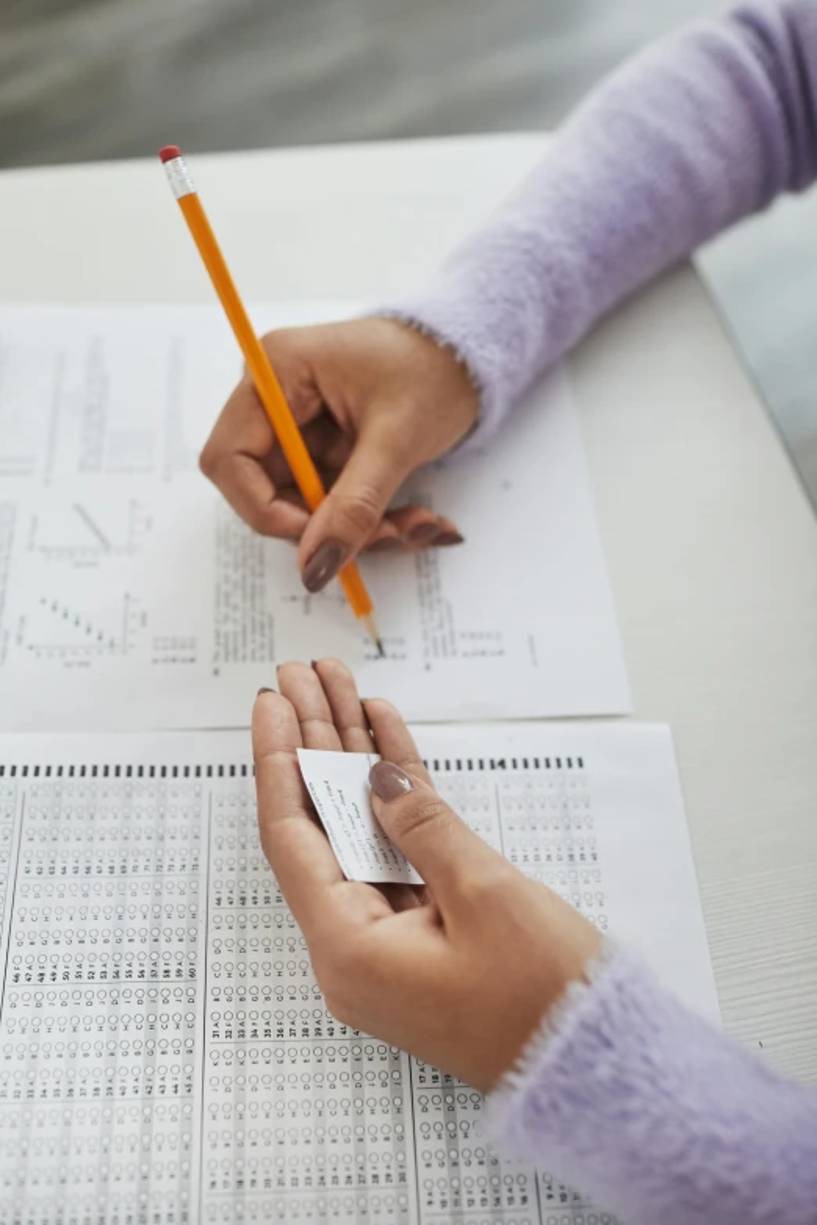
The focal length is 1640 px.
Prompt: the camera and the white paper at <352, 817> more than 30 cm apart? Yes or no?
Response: yes

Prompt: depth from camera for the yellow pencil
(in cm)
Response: 52.9 cm

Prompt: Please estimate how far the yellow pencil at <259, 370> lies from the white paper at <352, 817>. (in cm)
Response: 15.1 cm

